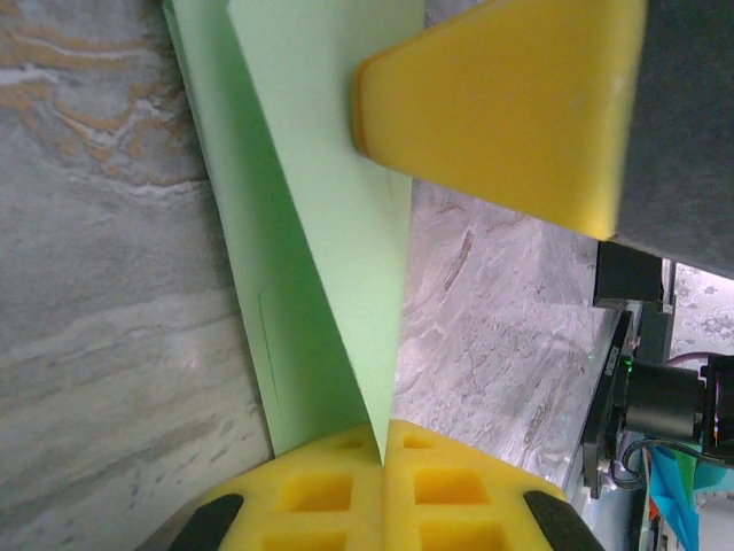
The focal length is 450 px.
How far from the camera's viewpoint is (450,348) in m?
0.136

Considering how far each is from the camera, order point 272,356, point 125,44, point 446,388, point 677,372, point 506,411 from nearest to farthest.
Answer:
point 125,44, point 272,356, point 446,388, point 506,411, point 677,372

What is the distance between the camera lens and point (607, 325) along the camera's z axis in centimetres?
38.5

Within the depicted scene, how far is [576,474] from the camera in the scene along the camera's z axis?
12.55 inches

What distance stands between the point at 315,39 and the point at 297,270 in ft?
0.115

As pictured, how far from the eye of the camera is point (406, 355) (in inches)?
4.57

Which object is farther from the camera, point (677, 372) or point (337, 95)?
point (677, 372)

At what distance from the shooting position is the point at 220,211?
0.216 feet

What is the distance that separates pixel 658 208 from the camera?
0.196 ft

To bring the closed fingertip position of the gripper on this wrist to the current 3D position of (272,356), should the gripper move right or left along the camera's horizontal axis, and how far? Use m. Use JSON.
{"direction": "left", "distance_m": 0.018}

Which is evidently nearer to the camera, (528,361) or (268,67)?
(268,67)

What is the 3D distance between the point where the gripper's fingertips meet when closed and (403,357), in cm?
2.7

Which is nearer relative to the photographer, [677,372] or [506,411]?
[506,411]

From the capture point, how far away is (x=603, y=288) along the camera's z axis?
0.321 m

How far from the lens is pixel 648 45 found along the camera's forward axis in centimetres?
5.2

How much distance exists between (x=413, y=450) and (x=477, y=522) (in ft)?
0.064

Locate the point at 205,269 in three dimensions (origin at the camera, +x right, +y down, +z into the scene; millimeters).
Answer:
(-25, -1, 67)

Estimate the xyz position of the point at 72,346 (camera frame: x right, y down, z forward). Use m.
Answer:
(-0.036, 0.008, 0.053)

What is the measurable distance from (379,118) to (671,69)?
38mm

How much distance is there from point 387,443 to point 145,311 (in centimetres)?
4.4

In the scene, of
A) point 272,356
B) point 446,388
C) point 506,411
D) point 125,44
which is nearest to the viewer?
point 125,44

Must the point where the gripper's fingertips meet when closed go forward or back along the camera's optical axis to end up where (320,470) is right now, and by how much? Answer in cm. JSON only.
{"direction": "back", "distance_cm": 2.2}

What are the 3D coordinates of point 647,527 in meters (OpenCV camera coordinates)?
(0.407, 0.372, 0.659)

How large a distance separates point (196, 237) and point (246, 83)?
0.023 m

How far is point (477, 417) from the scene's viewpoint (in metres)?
0.159

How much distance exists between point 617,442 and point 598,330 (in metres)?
0.094

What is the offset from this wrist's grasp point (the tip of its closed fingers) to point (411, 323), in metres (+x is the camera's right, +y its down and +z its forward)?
(0.009, -0.023, 0.024)
